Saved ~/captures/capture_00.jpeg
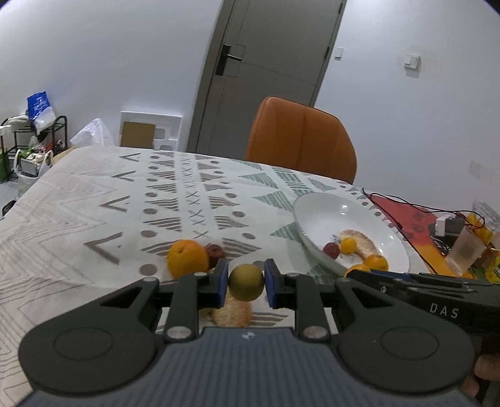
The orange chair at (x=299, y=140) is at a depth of 81.0 centimetres.
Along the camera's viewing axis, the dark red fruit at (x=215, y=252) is 24.0 centimetres out.
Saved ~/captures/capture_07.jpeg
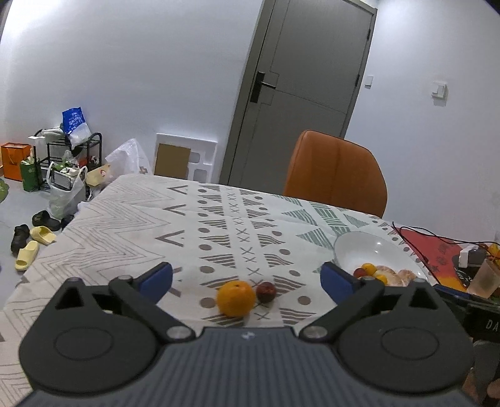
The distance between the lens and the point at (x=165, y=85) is 140.9 centimetres.
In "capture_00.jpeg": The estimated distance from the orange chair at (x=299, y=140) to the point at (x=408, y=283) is 74.8 centimetres.
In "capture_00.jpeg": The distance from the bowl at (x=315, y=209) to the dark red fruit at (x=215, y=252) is 20.4 centimetres.
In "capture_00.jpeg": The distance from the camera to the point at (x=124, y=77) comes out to 125.4 centimetres.
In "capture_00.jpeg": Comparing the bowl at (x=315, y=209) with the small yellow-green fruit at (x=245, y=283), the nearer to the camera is the small yellow-green fruit.
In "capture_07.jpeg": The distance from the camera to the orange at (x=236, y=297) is 23.3 centimetres.
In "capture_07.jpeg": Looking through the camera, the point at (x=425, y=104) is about 88.3 centimetres away.
